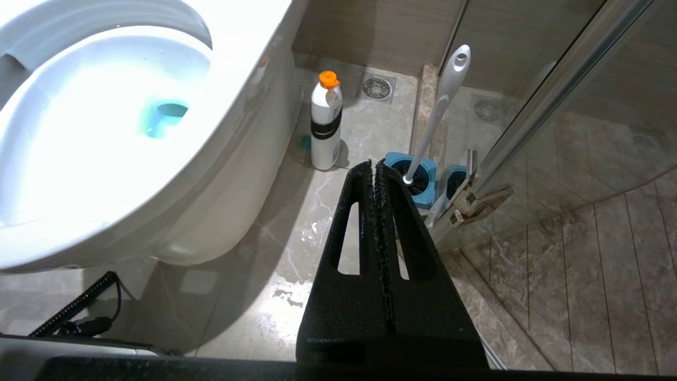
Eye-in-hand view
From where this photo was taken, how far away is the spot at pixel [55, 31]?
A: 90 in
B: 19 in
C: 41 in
B
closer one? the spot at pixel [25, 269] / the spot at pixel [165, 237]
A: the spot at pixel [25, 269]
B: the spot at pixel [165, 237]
A
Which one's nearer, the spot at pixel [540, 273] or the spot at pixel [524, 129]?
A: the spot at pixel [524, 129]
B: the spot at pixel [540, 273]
A
